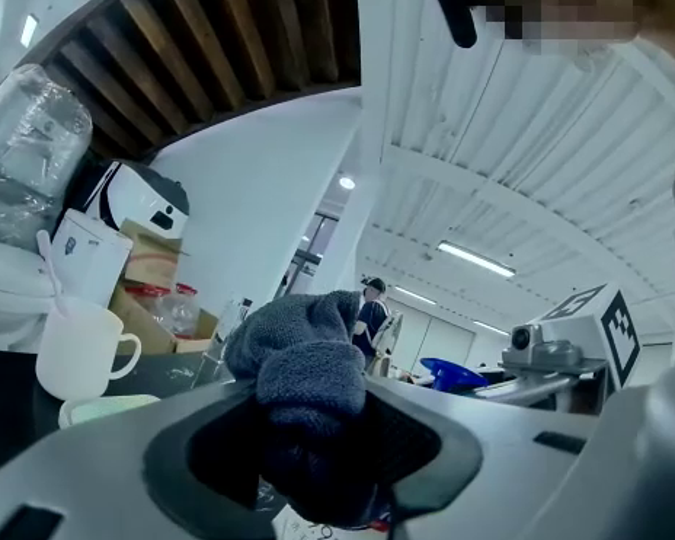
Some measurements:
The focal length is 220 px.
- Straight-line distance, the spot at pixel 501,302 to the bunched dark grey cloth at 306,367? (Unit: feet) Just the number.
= 17.7
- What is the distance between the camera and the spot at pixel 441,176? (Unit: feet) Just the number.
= 6.5
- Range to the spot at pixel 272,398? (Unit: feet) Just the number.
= 0.2
